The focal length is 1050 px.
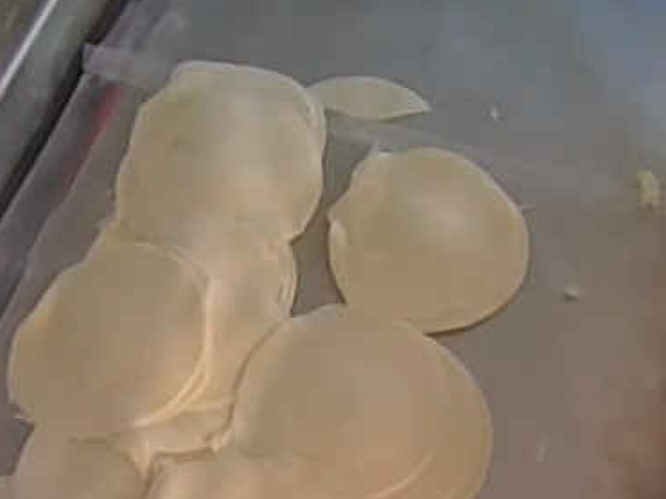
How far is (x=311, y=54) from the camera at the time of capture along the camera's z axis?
55.7 centimetres

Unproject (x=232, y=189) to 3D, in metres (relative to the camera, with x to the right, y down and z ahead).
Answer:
(-0.047, -0.028, 0.495)

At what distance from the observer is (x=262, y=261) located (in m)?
0.479

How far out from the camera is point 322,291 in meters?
0.478

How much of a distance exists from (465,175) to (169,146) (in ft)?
0.466

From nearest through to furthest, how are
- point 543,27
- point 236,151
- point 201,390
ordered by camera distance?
point 201,390, point 236,151, point 543,27

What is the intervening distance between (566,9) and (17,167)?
0.298 metres

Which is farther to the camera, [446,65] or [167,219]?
[446,65]

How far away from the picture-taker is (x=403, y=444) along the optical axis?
442mm

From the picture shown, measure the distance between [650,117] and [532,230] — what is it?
0.096 m

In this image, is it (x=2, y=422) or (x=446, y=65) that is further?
(x=446, y=65)

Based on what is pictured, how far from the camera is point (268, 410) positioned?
17.63 inches

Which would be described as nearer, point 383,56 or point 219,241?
point 219,241

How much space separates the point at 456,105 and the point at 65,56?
8.02 inches

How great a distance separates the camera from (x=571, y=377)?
1.503 feet

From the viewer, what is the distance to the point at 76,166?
0.523 metres

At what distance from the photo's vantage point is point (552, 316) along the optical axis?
47.3 cm

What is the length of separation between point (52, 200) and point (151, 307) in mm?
94

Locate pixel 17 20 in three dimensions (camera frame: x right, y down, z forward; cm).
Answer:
(-15.5, -11.2, 52.2)

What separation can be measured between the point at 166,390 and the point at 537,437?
6.17 inches

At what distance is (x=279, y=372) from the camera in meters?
0.455

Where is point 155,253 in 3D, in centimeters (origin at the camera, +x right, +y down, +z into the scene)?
(-7.9, 0.2, 47.3)

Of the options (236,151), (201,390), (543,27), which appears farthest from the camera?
(543,27)
